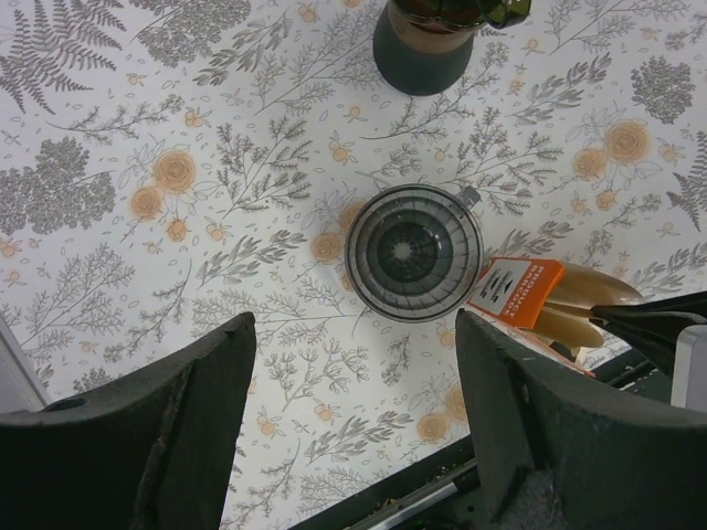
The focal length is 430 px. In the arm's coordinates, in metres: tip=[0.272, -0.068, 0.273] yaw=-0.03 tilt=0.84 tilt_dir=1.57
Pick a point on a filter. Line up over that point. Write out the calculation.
Filter: pixel (413, 256)
Where the gripper would land: (364, 286)
Error right in the image: about 0.043 m
Error up in the image: about 0.024 m
Image right, in the arm's axes = (cos(yaw), sin(yaw)) = (cos(-0.03), sin(-0.03)) = (1.000, -0.030)
Image up, in the arm's axes = (-sin(yaw), cos(yaw)) = (0.030, 1.000)
Move = error right * image right + error up * image up = 0.043 * (1.000, -0.030) + 0.024 * (0.030, 1.000) = (0.044, 0.023) m
Target = tip + move = (0.272, -0.068) + (0.044, 0.023) = (0.316, -0.045) m
Length of the move = sqrt(0.044^2 + 0.023^2) = 0.050 m
Lined up to begin with (within 0.02 m)? 0.050 >= 0.02, so no
